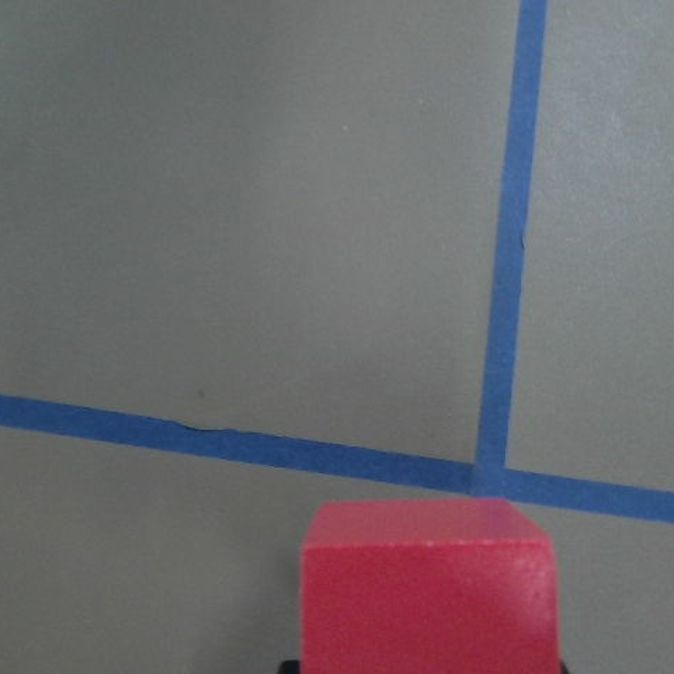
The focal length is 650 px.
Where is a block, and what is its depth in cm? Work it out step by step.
Location: (435, 586)
Edge pixels: (301, 586), (555, 586)
Size in pixels = 555 - 301 = 254 px
True size ≈ 5.0 cm
Distance from the camera = focal length · true size / size in pixels = 650 · 5.0 / 254 = 12.8 cm
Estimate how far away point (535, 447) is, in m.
0.201
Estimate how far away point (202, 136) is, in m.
0.215
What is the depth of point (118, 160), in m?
0.214
